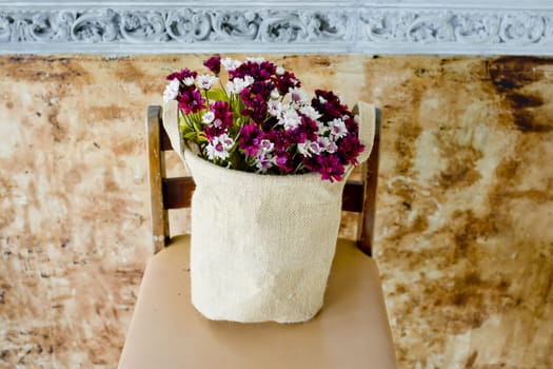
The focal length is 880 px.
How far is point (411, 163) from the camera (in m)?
1.856
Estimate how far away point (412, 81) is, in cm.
177.6
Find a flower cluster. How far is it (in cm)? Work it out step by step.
Position in the image: (262, 119)
Edges: (165, 90), (361, 151)
Size in the image = sqrt((361 - 165)**2 + (151 - 90)**2) = 205 px
True size ~ 31.3 cm
Depth = focal length * true size / size in the image = 880 * 31.3 / 205 = 134.4 cm
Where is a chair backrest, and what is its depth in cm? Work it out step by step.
Position in the image: (186, 186)
Edges: (149, 177), (374, 196)
Size in the image = sqrt((374 - 149)**2 + (196 - 177)**2) = 226 px
True size ~ 41.1 cm
Depth = focal length * true size / size in the image = 880 * 41.1 / 226 = 160.0 cm
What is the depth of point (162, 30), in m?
1.700
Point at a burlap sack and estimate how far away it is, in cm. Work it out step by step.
Position in the image: (262, 239)
Edges: (208, 317), (361, 104)
Size in the image = sqrt((361 - 208)**2 + (317 - 104)**2) = 262 px
True size ~ 41.9 cm
Depth = focal length * true size / size in the image = 880 * 41.9 / 262 = 140.7 cm
